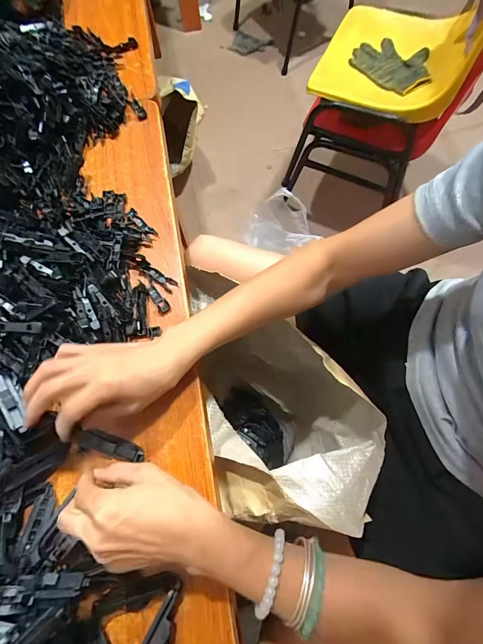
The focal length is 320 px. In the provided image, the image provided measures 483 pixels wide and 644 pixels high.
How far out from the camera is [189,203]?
115.0 centimetres

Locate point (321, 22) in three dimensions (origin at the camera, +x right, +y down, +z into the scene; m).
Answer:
(0.386, -1.451, 1.560)

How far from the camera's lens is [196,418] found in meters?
0.345

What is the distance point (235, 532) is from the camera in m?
0.251

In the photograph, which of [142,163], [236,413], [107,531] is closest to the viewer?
[107,531]

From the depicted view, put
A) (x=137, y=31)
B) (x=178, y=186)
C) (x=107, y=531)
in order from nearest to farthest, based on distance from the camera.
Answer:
(x=107, y=531), (x=137, y=31), (x=178, y=186)

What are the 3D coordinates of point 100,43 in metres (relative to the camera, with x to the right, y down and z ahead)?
(-0.235, -0.463, 0.536)

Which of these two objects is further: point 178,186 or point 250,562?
point 178,186

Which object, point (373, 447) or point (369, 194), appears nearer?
point (373, 447)

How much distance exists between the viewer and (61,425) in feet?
0.886

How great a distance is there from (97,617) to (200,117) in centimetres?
152.1

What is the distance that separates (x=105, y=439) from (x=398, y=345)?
384 mm

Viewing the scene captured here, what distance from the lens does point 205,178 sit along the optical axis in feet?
4.180

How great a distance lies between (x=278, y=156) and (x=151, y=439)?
1.235 meters

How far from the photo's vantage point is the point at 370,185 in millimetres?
953

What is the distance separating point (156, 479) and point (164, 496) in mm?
15

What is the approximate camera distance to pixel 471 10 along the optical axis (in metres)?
0.806

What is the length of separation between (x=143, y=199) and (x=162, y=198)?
27 millimetres

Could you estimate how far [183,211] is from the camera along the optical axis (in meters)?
1.144

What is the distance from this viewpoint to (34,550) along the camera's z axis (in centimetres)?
29.4

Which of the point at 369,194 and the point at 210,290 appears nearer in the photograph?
the point at 210,290

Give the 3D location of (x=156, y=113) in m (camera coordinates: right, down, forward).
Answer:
(-0.128, -0.314, 0.487)

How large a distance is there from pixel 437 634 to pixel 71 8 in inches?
37.15
